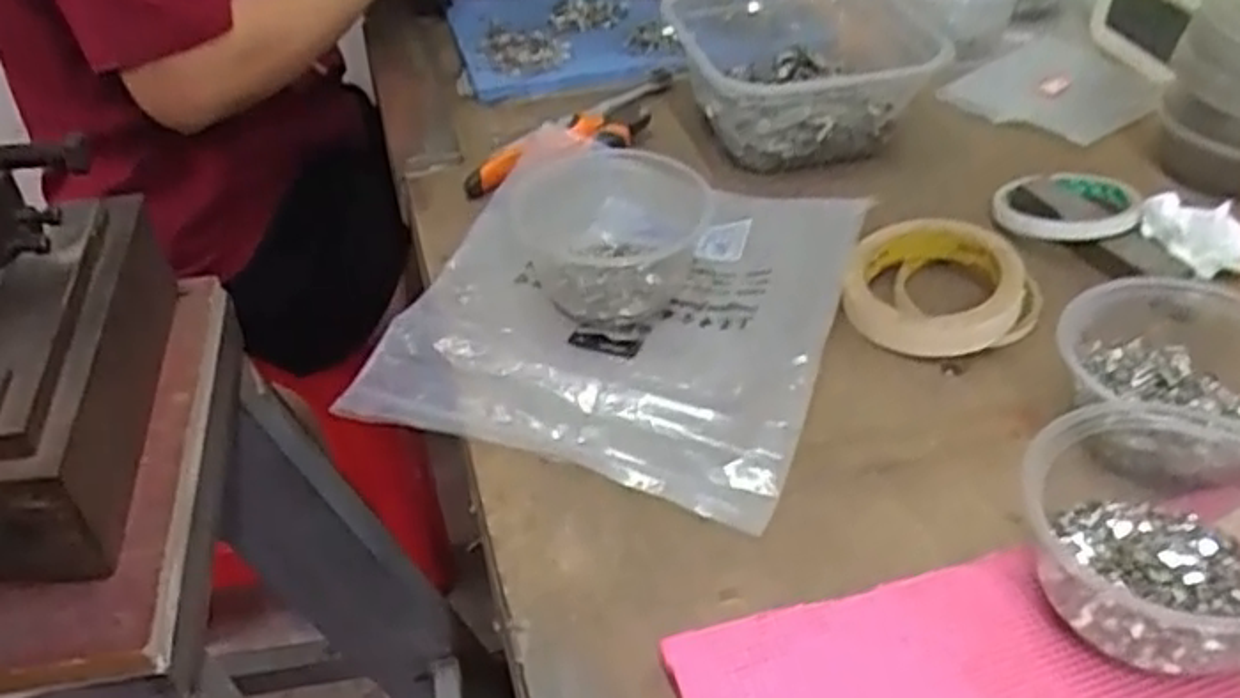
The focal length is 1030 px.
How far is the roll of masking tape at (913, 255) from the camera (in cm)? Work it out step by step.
Opposite edges: (841, 297), (1041, 299)
Actual span ≈ 11.6 cm
Apparent span = √((1041 - 841)² + (299 - 297)²) = 200 px
Distance from the camera = focal length × actual span / apparent span = 1030 × 11.6 / 200 = 59.7 cm
